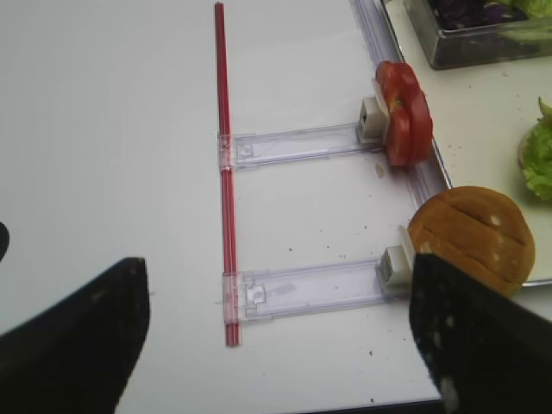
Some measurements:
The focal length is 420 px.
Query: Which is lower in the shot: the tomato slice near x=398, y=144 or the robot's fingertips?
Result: The robot's fingertips.
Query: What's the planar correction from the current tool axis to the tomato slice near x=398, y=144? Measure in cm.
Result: Right 9.8 centimetres; down 2.2 centimetres.
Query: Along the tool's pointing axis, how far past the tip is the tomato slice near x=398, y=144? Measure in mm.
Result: 223 millimetres.
